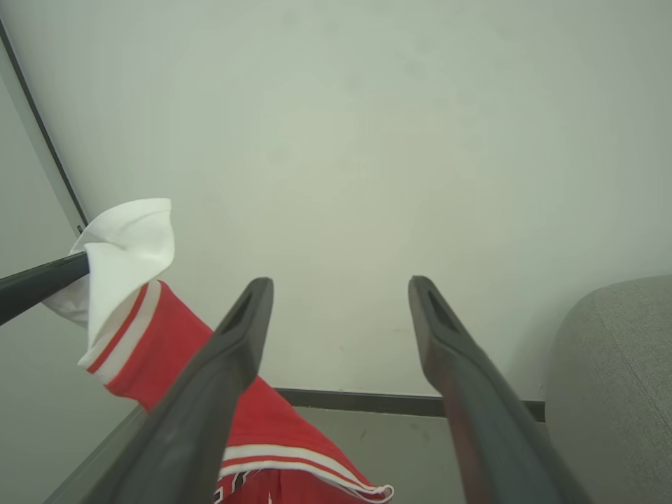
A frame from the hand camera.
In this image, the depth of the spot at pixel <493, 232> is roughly 51 cm.
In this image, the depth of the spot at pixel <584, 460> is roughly 32 cm.
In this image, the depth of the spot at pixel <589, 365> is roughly 35 cm.
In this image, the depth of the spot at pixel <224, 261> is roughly 70 cm.
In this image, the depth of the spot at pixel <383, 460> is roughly 63 cm.
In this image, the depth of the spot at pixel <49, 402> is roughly 66 cm.
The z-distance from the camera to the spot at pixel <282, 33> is 50 cm.
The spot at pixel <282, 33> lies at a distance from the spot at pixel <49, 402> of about 79 cm.
